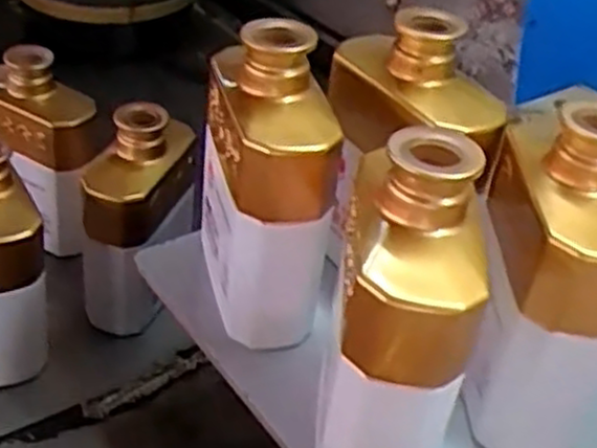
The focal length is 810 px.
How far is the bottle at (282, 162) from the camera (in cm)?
46.3
